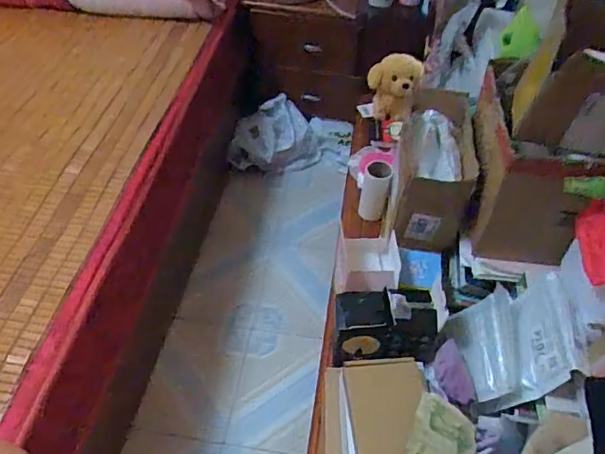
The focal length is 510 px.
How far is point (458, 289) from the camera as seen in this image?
2.389 feet

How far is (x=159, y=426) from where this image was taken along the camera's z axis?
3.988ft

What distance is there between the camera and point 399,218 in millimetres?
718

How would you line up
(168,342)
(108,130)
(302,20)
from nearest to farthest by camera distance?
(108,130), (168,342), (302,20)

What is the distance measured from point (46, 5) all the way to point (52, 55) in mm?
207

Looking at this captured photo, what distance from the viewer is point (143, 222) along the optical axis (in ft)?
4.446

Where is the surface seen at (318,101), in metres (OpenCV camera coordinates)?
(0.056, -0.432, 1.760)

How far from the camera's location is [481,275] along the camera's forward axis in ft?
2.248

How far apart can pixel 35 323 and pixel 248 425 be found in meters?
0.602

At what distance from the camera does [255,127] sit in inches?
68.54

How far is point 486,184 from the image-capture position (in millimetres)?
650

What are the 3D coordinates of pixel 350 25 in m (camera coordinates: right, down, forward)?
(0.132, -0.550, 1.400)

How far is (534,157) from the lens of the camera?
571 mm

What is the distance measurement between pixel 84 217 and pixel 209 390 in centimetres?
55.4

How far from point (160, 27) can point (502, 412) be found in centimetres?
136.9

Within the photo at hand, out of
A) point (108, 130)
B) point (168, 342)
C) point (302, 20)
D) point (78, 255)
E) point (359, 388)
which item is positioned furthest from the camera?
point (302, 20)

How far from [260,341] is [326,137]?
2.640 ft

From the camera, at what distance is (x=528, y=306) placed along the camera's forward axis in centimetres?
60.4

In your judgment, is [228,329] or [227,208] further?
[227,208]

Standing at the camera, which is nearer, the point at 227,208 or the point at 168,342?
the point at 168,342

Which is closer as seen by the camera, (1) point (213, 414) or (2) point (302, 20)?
(1) point (213, 414)

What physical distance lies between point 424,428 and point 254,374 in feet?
2.731

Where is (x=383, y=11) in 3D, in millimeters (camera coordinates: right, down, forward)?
(177, -470, 1117)
